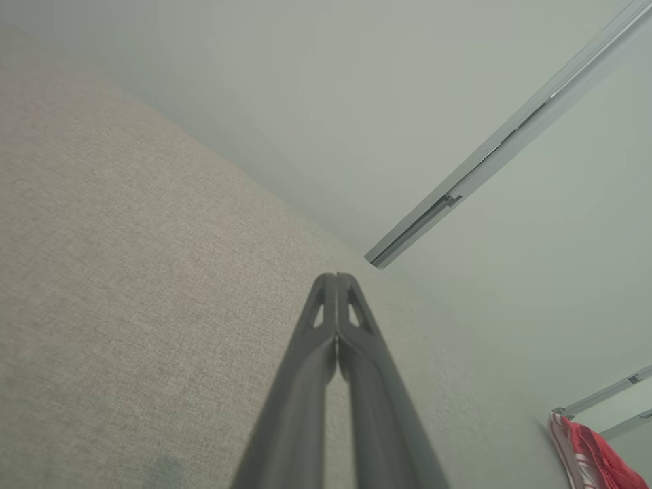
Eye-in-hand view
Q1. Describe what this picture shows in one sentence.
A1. A grey two-fingered gripper points toward a plain beige fabric-like surface beside a pale wall with a metal rail or strip, with a bit of red and white material at the lower right edge.

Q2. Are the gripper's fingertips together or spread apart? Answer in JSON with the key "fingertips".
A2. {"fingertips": "together"}

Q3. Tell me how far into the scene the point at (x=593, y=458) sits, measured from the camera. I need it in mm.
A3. Maybe 408 millimetres.

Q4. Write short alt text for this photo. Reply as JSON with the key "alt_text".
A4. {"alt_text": "Wrist camera view of a grey gripper in front of a beige textured surface and a pale wall with metal strips, with red and white material in the corner"}

